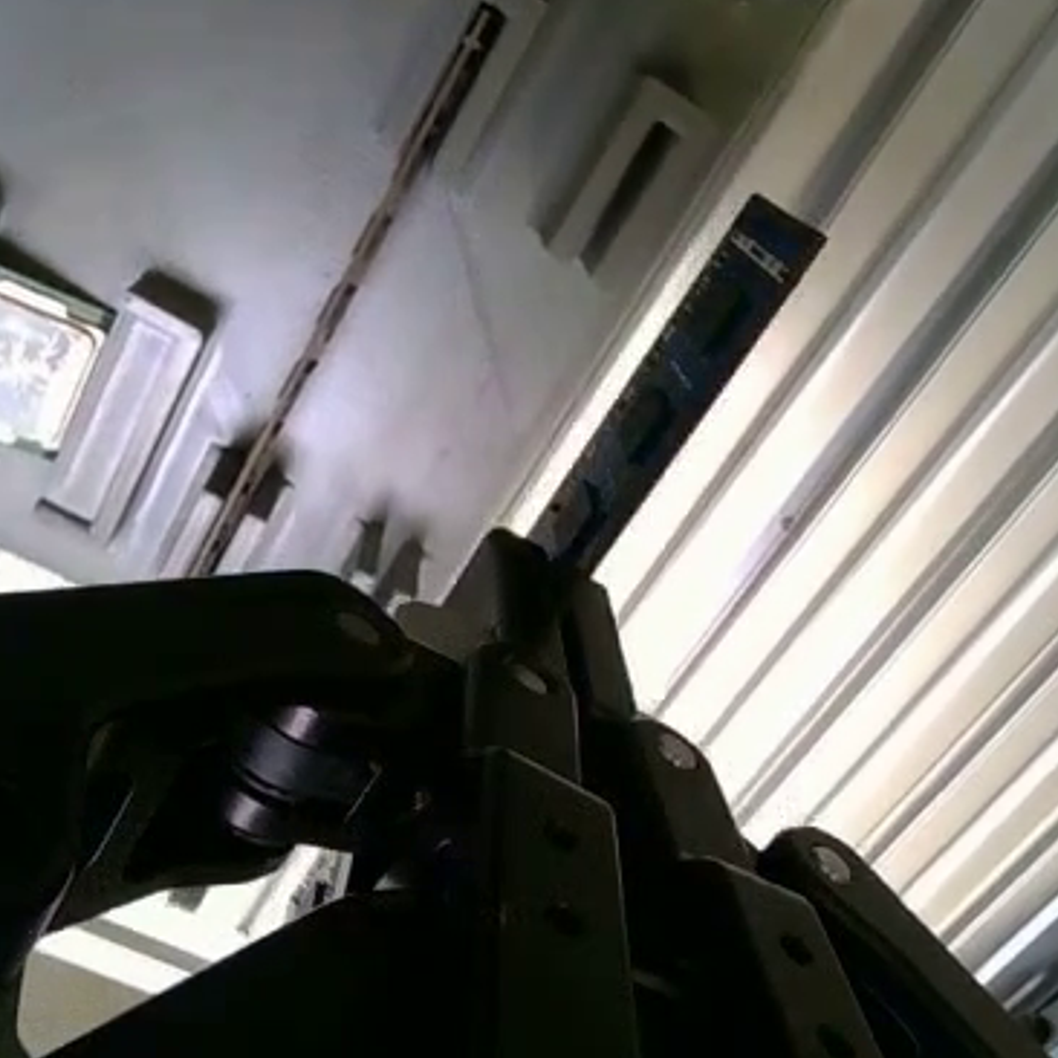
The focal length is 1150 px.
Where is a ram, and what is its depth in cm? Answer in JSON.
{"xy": [680, 365], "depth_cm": 14.0}
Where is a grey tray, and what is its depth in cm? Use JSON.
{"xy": [137, 108], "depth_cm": 21.9}
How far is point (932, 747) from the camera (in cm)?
30.0
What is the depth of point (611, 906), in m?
0.086
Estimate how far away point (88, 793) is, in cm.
8.8
